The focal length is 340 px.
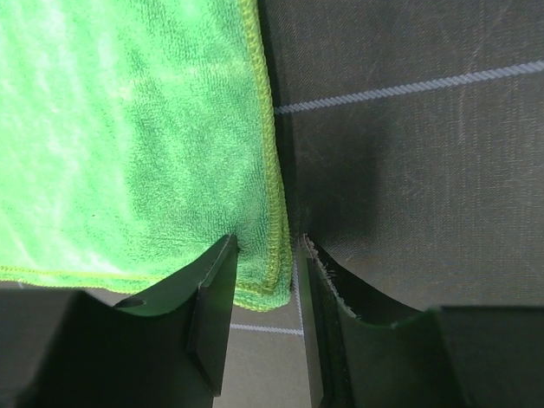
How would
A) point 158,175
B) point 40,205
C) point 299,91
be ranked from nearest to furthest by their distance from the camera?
point 299,91 < point 158,175 < point 40,205

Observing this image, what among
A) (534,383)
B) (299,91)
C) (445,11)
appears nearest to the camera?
(534,383)

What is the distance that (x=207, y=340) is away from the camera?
0.267 feet

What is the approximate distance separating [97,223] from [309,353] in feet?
0.434

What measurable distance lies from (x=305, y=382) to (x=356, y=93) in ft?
0.490

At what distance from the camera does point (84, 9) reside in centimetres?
13.9

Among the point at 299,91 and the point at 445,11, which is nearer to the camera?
the point at 445,11

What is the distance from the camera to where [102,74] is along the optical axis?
0.479 ft

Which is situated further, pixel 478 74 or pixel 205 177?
pixel 205 177

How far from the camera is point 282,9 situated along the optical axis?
0.120 meters

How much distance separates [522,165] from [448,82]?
0.037 meters

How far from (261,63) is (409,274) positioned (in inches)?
4.01

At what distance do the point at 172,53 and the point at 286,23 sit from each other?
0.045 meters

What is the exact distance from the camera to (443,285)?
0.136m

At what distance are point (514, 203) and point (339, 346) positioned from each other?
9.1 cm

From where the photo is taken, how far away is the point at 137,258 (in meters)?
0.178

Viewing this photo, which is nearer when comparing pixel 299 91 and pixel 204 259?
pixel 204 259

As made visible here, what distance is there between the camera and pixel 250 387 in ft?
0.649

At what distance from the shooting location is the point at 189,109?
0.138 meters

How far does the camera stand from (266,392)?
0.195 metres

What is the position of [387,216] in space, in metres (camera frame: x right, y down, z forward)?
(0.046, 0.005, 0.134)

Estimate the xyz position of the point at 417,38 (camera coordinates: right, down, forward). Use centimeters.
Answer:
(4.7, -5.4, 10.9)

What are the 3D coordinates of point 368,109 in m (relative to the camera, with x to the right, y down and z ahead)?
(0.035, -0.034, 0.122)
